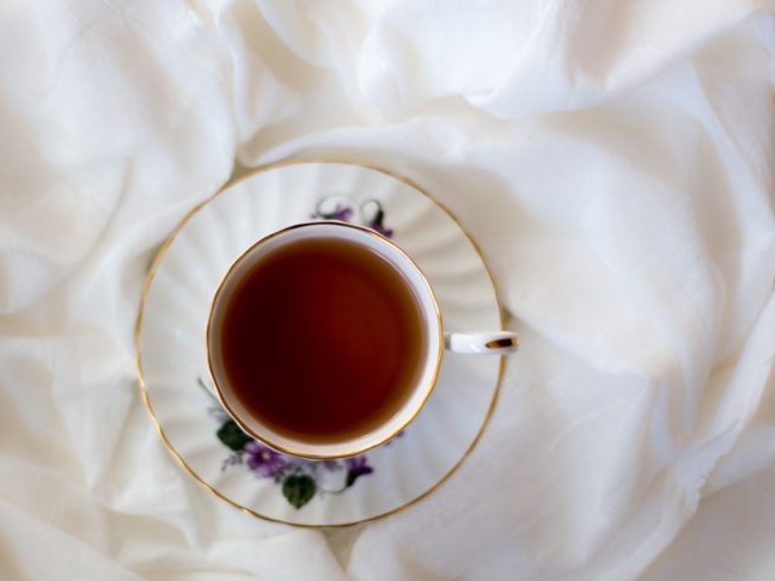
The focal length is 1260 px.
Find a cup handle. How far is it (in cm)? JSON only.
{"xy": [482, 342], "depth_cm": 42.5}
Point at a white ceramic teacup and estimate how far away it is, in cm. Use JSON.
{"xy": [428, 330], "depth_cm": 45.9}
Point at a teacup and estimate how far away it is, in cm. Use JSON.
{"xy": [330, 340], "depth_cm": 47.5}
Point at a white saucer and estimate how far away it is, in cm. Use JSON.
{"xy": [187, 349], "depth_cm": 48.3}
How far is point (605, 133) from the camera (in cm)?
47.5
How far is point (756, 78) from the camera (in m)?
0.470
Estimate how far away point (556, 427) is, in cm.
48.7
